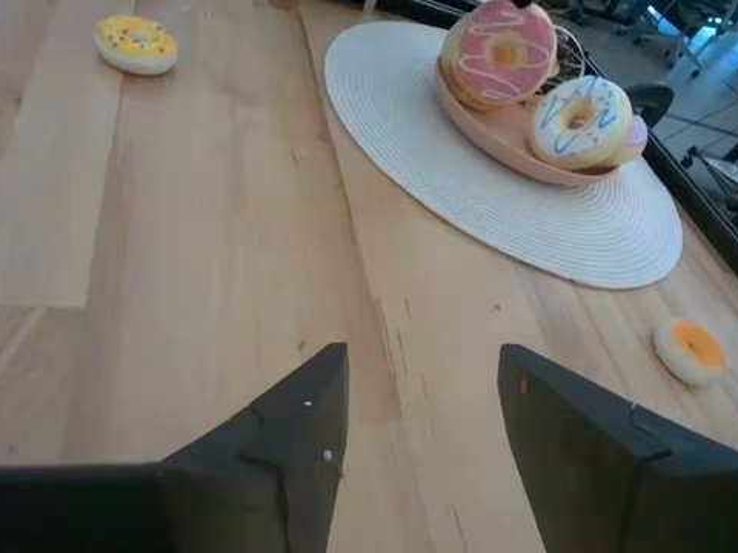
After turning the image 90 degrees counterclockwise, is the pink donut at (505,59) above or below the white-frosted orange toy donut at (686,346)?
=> below
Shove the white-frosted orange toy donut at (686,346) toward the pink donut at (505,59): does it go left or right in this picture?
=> left
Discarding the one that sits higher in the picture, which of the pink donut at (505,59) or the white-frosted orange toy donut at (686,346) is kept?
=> the white-frosted orange toy donut
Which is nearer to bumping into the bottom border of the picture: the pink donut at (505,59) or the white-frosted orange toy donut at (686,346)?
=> the white-frosted orange toy donut
